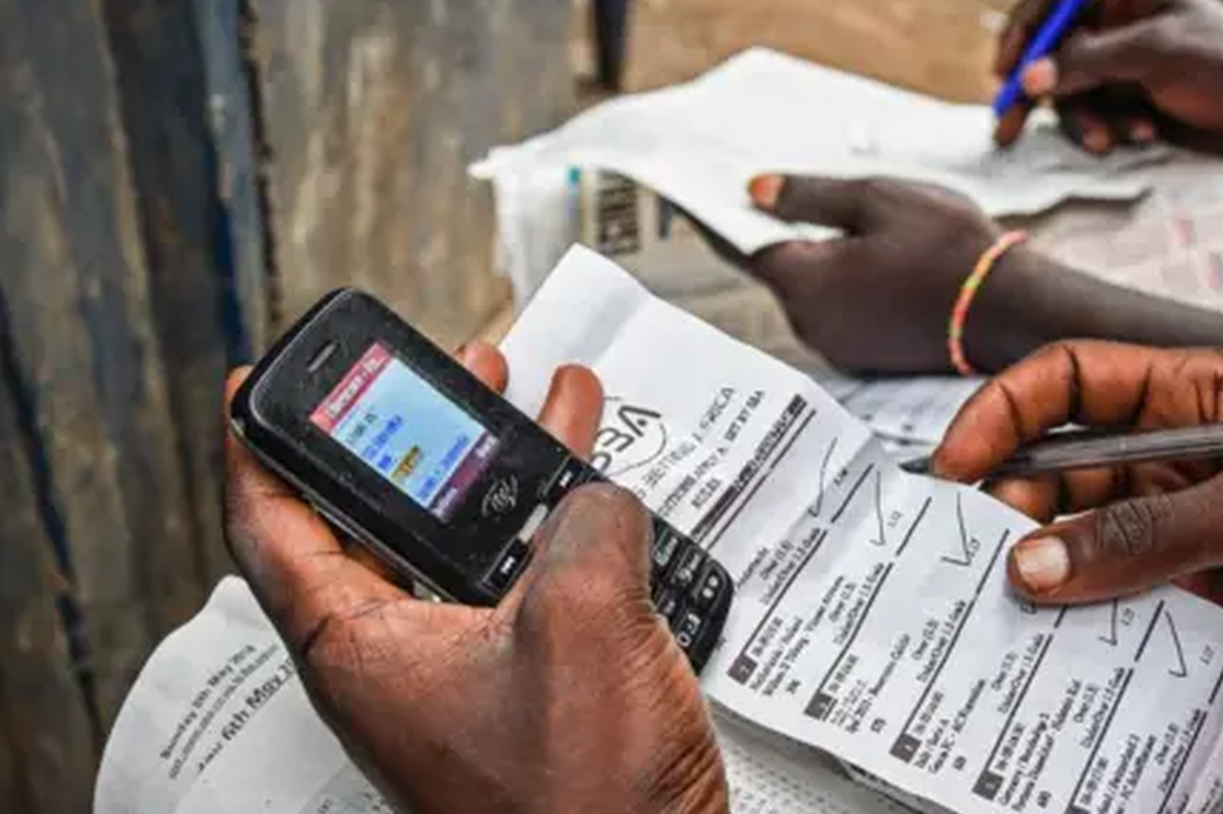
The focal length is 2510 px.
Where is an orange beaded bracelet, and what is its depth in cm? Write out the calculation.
Pixel: (970, 295)
Endpoints: (950, 358), (1007, 232)
Span in the image = sqrt((1007 - 950)^2 + (358 - 232)^2) = 138 px
Physical span: about 4.4 cm
Distance from the camera = focal length * physical span / span in the image = 2510 * 4.4 / 138 = 80.0 cm
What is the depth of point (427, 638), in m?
0.560
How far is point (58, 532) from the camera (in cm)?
87.3
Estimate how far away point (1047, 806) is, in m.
0.605
